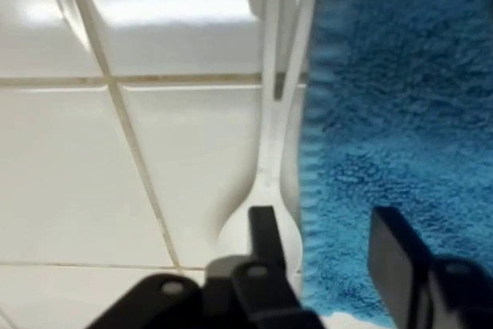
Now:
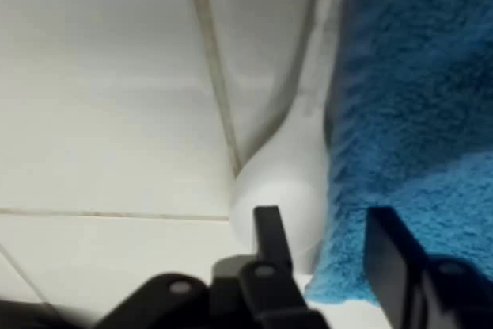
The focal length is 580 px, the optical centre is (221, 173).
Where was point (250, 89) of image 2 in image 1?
[168, 183]
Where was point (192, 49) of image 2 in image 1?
[124, 158]
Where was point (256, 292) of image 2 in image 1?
on the gripper
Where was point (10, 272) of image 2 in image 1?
out of view
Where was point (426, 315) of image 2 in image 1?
on the gripper
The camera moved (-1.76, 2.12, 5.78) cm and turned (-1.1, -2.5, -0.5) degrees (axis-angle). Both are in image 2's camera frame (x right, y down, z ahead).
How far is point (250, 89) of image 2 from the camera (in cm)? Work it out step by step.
Match in image 1: (168, 183)
Lens distortion: small
Without the rotation = (168, 183) rotated by (1.1, 2.5, 0.5) degrees = (193, 171)
Disparity in y = 171 - 89 = 82 px
Pixels from centre = 171 - 173 = -2 px
Depth = (focal length * move down - pixels from centre * move ahead) / disparity = (580 * 2.12 - (-2) * 5.78) / 82 = (1229.6 - (-11.56)) / 82 = 1241.16 / 82 = 15.1 cm
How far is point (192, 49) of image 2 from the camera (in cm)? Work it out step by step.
Match in image 1: (124, 158)
Lens distortion: small
Without the rotation = (124, 158) rotated by (1.1, 2.5, 0.5) degrees = (150, 146)
Disparity in y = 146 - 49 = 97 px
Pixels from centre = 146 - 173 = -27 px
Depth = (focal length * move down - pixels from centre * move ahead) / disparity = (580 * 2.12 - (-27) * 5.78) / 97 = (1229.6 - (-156.06)) / 97 = 1385.66 / 97 = 14.3 cm
